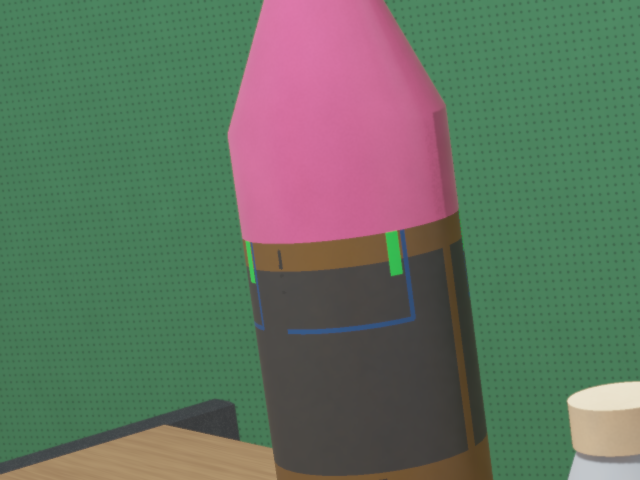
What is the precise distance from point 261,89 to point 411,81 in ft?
0.164

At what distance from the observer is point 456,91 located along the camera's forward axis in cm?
302.9

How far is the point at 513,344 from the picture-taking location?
10.075 ft

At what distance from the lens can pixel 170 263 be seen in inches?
131.67

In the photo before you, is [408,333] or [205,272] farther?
[205,272]

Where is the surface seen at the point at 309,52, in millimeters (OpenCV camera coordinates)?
(-3, -62, 610)

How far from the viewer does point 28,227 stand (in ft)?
11.389

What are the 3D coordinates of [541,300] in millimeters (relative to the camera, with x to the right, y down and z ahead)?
(363, 99, 3033)

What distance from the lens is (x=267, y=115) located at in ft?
2.009

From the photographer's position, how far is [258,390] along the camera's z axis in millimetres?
3312

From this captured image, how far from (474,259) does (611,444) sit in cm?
257.2

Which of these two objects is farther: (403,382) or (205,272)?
(205,272)

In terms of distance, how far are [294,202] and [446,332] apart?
0.224 feet

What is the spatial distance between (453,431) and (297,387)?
0.180 feet

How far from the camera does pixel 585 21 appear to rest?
2.908m

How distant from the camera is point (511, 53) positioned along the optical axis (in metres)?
2.974

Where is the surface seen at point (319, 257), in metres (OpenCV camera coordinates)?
(0.000, 0.006, 0.610)

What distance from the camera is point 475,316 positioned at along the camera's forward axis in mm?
3092

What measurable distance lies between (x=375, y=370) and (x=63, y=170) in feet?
9.332

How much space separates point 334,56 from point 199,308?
274.2 centimetres
